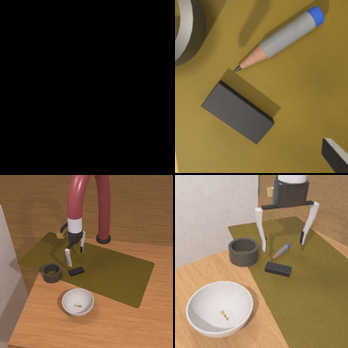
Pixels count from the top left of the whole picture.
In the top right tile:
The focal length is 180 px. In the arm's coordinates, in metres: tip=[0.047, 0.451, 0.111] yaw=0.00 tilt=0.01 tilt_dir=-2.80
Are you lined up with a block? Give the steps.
Block: pixel (238, 112)
Spot straight below the gripper: (246, 113)
Offset right in the image: about -0.009 m
Offset up in the image: about 0.001 m
Image right, in the arm's axes = (cos(yaw), sin(yaw)) = (cos(0.00), sin(0.00)) = (1.000, 0.000)
Image up, in the arm's axes = (-sin(yaw), cos(yaw)) = (0.000, 1.000)
Move = offset right * image right + offset up * image up = -0.009 * (1.000, 0.000) + 0.001 * (0.000, 1.000) = (-0.009, 0.001) m
Target = tip + move = (0.047, 0.451) + (-0.009, 0.001) = (0.038, 0.452) m
Distance to move = sqrt((-0.009)^2 + 0.001^2) = 0.009 m
Lined up (within 0.02 m)? 0.009 < 0.02, so yes
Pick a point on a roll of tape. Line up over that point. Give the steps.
Roll of tape: pixel (182, 44)
Spot straight below the gripper: (246, 113)
Offset right in the image: about -0.051 m
Offset up in the image: about 0.071 m
Image right, in the arm's axes = (cos(yaw), sin(yaw)) = (cos(0.00), sin(0.00)) = (1.000, 0.000)
Image up, in the arm's axes = (-sin(yaw), cos(yaw)) = (0.000, 1.000)
Move = offset right * image right + offset up * image up = -0.051 * (1.000, 0.000) + 0.071 * (0.000, 1.000) = (-0.051, 0.071) m
Target = tip + move = (0.047, 0.451) + (-0.051, 0.071) = (-0.004, 0.522) m
Distance to move = sqrt((-0.051)^2 + 0.071^2) = 0.087 m
Lined up already (within 0.02 m)? 0.087 >= 0.02, so no
